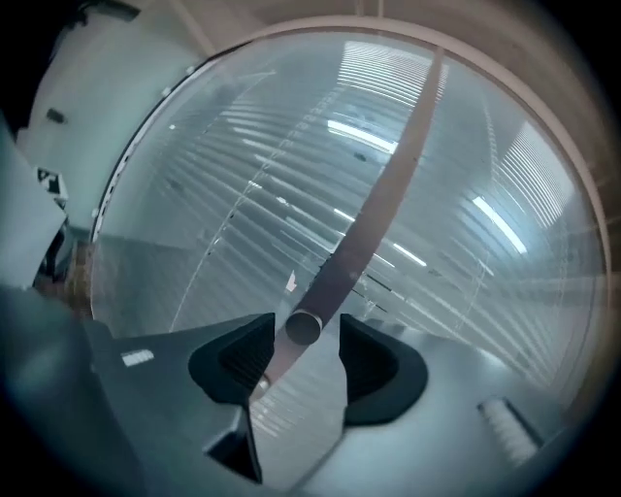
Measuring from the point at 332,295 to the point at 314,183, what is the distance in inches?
5.16

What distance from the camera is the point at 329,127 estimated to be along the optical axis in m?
0.191

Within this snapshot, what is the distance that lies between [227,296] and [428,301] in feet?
0.764

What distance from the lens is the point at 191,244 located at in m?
0.202

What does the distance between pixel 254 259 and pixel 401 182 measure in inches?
7.19

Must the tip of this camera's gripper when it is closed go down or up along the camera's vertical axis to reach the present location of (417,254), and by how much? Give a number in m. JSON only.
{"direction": "up", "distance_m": 0.043}

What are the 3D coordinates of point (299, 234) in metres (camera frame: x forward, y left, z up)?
(0.167, 0.012, 0.012)

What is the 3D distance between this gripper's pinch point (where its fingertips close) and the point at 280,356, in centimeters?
5.8

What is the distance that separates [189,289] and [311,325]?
20.6cm

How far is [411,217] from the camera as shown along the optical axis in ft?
0.466

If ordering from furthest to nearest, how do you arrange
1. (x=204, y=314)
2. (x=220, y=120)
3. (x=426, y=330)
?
1. (x=220, y=120)
2. (x=204, y=314)
3. (x=426, y=330)

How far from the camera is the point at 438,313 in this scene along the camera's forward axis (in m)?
0.115

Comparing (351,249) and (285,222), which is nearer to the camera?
(351,249)

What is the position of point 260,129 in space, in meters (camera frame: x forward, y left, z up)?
(0.220, 0.090, 0.212)

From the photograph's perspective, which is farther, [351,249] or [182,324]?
[182,324]

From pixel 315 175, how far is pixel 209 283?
0.682ft

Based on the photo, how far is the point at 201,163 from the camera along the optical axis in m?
0.238

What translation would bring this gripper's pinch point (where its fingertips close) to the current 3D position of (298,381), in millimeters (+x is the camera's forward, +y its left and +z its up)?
(25, 6, -102)

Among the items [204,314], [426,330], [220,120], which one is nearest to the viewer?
[426,330]

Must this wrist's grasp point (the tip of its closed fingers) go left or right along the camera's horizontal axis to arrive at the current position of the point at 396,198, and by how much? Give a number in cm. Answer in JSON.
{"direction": "right", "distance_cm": 9.0}

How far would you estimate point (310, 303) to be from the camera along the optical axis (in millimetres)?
126

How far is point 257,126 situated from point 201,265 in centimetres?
26.6

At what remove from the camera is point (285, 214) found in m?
0.174

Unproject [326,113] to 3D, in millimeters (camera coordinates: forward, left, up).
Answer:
(200, -29, 227)

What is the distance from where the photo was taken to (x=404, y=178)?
0.417ft

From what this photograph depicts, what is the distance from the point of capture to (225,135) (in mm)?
244

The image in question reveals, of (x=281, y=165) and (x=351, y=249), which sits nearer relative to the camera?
(x=351, y=249)
